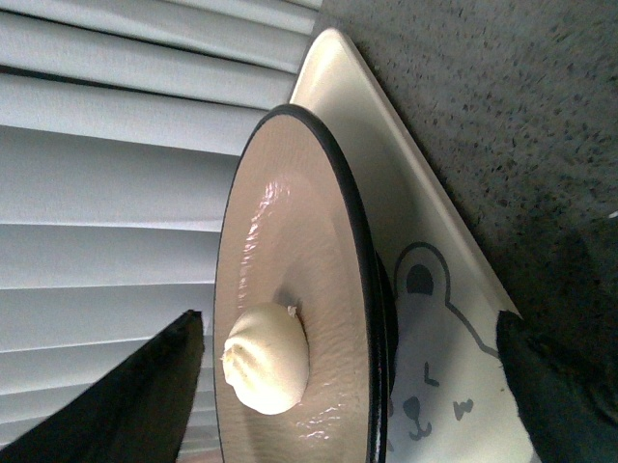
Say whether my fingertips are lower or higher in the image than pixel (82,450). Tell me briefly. In the image, the fingertips appear higher than pixel (82,450).
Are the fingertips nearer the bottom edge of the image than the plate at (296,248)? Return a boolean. True.
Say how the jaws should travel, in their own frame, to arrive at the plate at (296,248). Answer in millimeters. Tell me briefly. Shift 15 mm left, 45 mm down and 110 mm forward.
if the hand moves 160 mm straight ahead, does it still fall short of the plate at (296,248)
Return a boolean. false
